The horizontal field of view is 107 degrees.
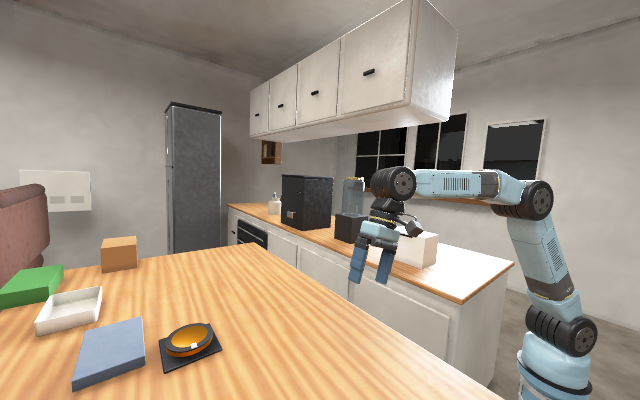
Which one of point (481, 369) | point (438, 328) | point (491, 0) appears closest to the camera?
point (438, 328)

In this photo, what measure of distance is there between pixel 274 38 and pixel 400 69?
2378 mm

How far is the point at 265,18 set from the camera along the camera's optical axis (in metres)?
2.772

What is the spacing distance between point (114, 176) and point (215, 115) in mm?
1719

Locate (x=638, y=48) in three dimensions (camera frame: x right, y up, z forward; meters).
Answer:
(3.283, 1.562, 2.437)

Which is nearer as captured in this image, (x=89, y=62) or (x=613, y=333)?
(x=613, y=333)

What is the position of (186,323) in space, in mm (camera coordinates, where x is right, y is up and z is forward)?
(-468, -433, 829)

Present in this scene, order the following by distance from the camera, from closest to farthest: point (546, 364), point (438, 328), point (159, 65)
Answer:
1. point (546, 364)
2. point (438, 328)
3. point (159, 65)

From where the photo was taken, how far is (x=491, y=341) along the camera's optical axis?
161.4 centimetres

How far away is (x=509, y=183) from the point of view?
2.054 ft

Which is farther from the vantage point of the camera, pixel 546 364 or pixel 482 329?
pixel 482 329

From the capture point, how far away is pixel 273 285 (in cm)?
113.7

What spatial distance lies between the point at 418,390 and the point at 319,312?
0.415 m

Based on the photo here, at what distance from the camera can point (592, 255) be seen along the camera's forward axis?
2722mm

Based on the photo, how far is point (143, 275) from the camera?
117.1 cm

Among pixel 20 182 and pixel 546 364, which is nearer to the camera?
pixel 546 364

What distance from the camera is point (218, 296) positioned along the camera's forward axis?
1014mm

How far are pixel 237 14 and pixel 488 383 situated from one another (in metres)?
4.208

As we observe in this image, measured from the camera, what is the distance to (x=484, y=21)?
8.624 ft

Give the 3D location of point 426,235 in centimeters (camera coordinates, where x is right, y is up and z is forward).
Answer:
(67.8, -22.6, 150.4)

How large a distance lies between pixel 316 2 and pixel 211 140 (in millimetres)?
2091

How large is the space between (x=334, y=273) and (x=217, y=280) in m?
0.921

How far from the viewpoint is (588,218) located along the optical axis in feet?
8.981
